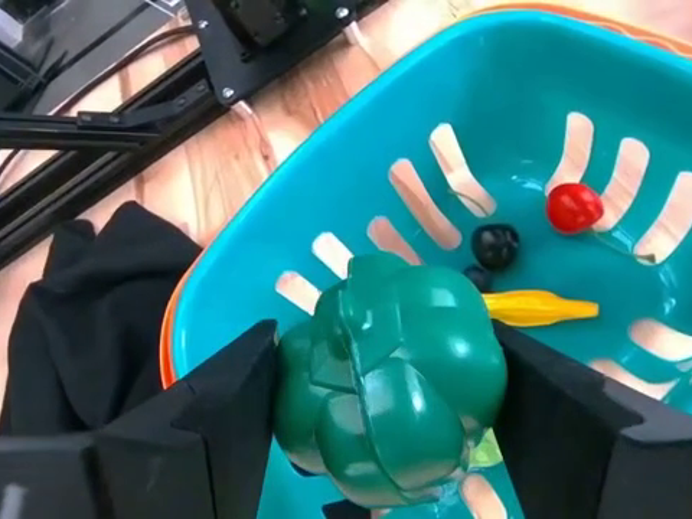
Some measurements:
(1) Output the position of the dark cherry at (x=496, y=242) relative to the camera: x, y, z in inches, axes x right, y up, z forward.
Solution: (3.1, 0.4, 9.3)
(2) Express the location of the green lumpy toy vegetable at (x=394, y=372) relative to the camera as a 3D vector in inches, with the axes being x right, y up, z forward.
Solution: (0.4, -0.8, 3.2)
